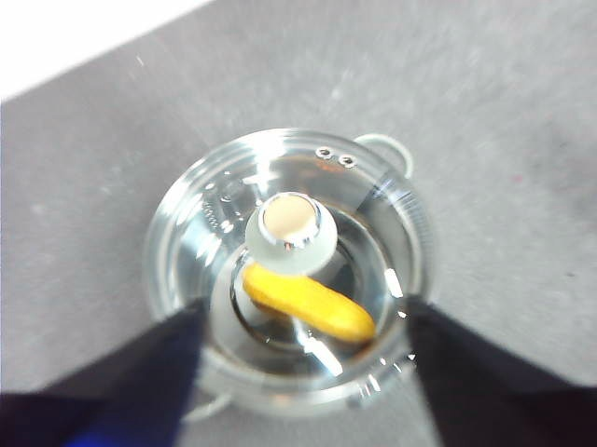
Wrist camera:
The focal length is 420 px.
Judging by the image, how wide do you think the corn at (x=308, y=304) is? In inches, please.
Best guess: 1.5 in.
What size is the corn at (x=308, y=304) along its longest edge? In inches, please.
Around 5.2 in long.
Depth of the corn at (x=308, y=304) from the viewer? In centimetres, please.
Roughly 37.8 cm.
